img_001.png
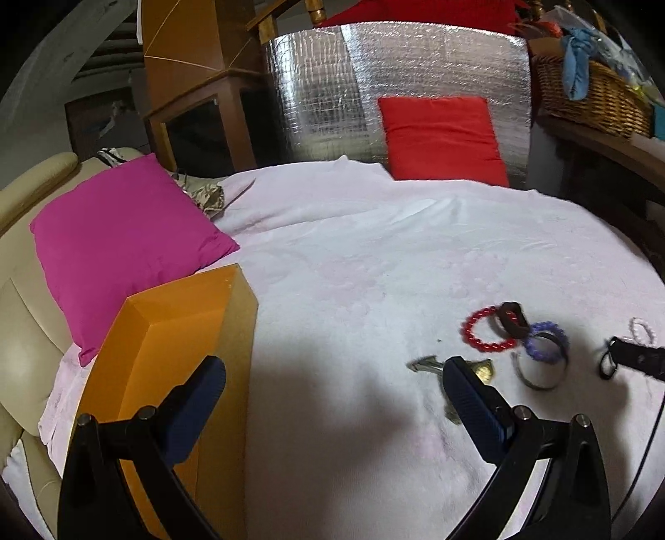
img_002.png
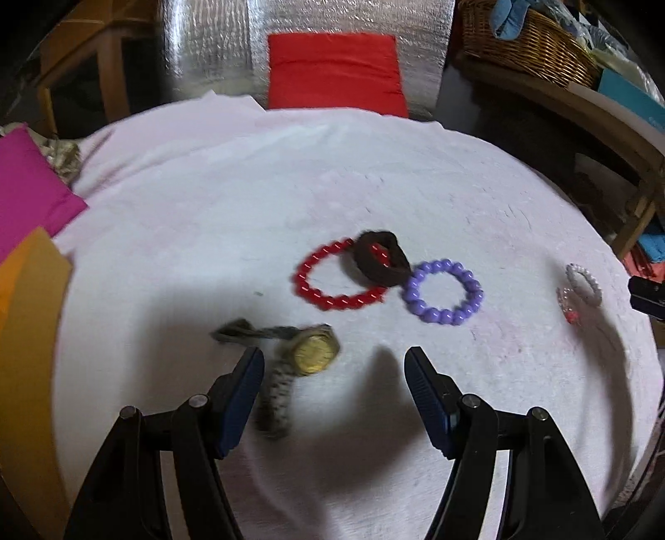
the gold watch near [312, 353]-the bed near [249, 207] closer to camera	the gold watch
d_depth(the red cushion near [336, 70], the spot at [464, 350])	393 millimetres
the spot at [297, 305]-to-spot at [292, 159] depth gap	134 millimetres
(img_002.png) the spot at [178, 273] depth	170 millimetres
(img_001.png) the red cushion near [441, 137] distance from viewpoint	660 millimetres
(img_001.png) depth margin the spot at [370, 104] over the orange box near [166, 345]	480 millimetres
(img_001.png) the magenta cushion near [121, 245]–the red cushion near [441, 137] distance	888 millimetres
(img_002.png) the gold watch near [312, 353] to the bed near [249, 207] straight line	158 millimetres
